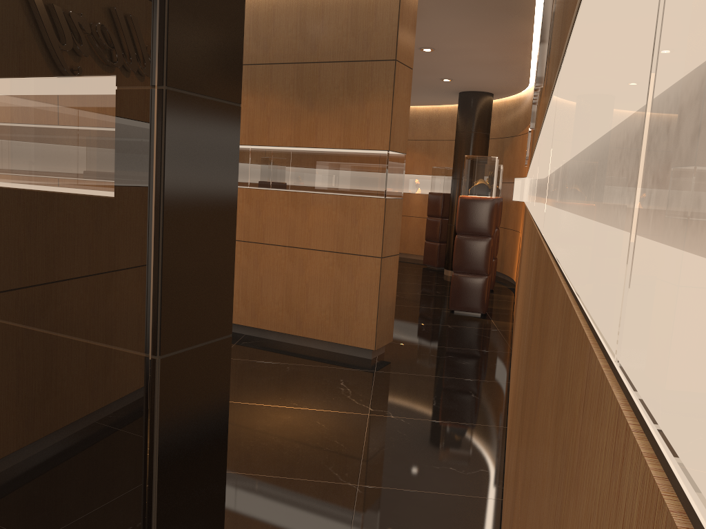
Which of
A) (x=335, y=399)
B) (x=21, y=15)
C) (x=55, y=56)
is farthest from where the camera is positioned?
(x=335, y=399)

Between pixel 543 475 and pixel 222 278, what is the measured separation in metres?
1.74

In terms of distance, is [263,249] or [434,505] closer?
[434,505]

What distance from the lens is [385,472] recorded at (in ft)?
11.0

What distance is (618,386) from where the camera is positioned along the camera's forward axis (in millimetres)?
332

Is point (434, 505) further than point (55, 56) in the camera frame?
Yes

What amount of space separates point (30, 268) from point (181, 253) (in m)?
0.62

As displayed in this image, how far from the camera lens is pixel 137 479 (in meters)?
2.03

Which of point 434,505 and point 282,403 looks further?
point 282,403

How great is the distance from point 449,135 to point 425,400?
9192 millimetres

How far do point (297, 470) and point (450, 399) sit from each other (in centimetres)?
164

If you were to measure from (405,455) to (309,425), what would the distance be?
2.27ft

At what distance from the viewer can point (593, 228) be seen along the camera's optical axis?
52 centimetres

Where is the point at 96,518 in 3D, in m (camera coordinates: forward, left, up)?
(1.84, 0.77, -0.76)

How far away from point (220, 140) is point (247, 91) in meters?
3.80

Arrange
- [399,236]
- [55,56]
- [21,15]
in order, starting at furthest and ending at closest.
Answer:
[399,236] > [55,56] > [21,15]

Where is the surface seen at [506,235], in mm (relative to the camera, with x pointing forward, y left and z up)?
(11172, -2803, 535)

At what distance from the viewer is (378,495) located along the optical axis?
121 inches

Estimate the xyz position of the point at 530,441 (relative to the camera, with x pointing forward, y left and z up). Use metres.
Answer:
(1.06, -0.31, -0.31)

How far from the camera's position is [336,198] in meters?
5.45

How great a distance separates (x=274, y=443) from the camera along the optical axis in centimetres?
362

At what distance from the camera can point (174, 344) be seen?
6.88 feet

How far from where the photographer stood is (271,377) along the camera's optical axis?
15.8 ft
